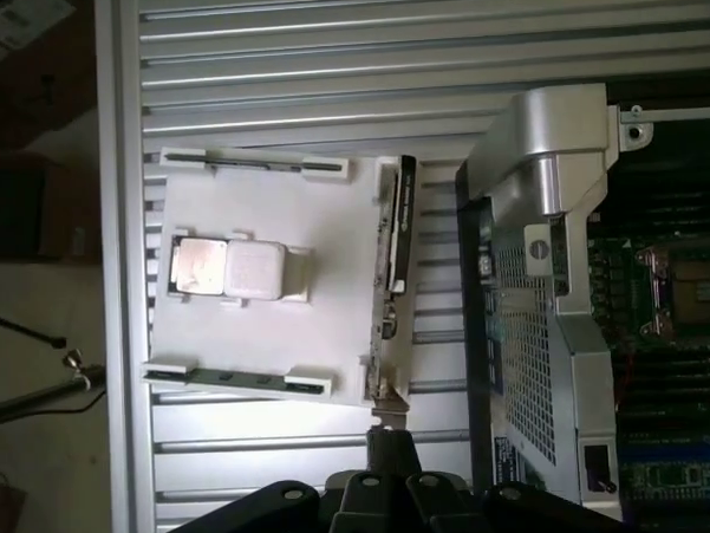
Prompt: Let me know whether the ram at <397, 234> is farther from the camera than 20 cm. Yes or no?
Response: yes

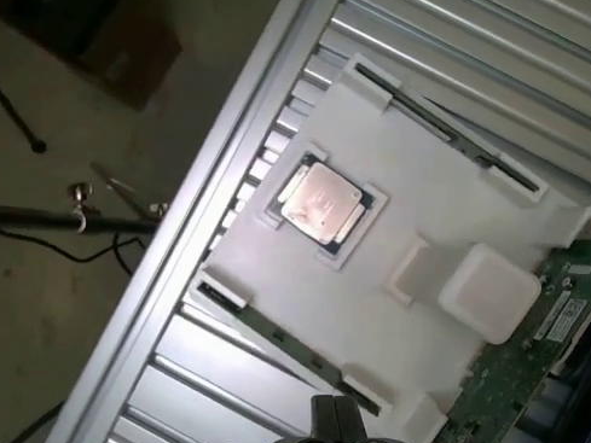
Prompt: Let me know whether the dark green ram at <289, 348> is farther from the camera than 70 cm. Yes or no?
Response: no

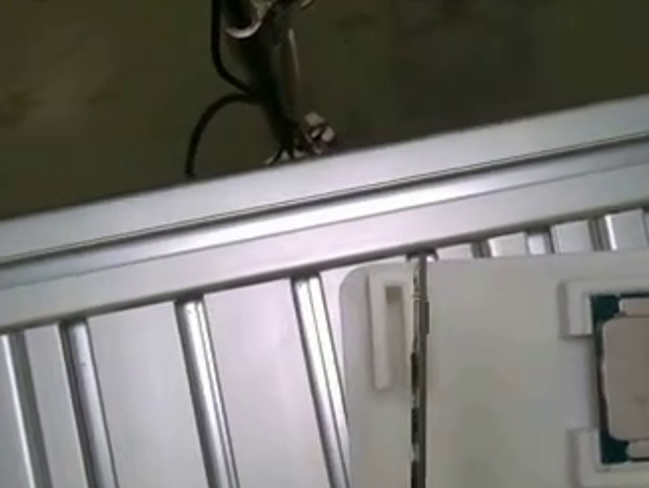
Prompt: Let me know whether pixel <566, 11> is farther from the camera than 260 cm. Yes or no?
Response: no

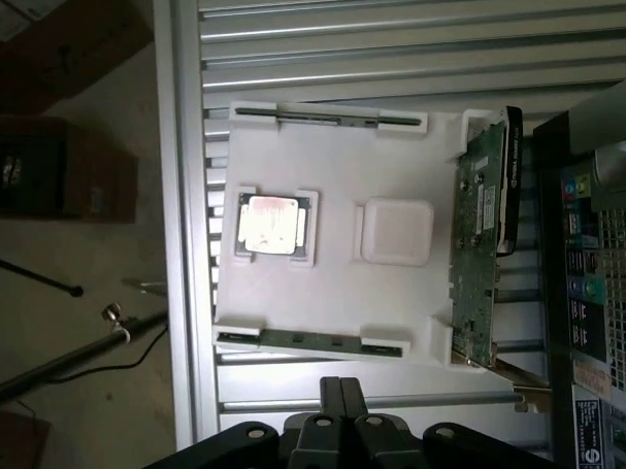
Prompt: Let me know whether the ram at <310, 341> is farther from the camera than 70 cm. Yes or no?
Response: no

